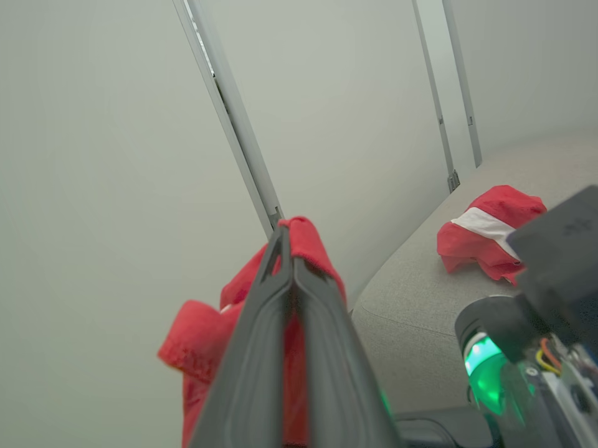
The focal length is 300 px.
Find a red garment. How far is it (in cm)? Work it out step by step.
Position in the image: (471, 237)
Opposite edges: (476, 261), (506, 185)
Size in pixels = √((506 − 476)² + (261 − 185)²) = 82 px
Physical size ≈ 12.3 cm
Depth = focal length × physical size ÷ size in pixels = 300 × 12.3 ÷ 82 = 45.0 cm
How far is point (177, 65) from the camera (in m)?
0.613
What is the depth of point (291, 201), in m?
0.821
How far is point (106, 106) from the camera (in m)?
0.522
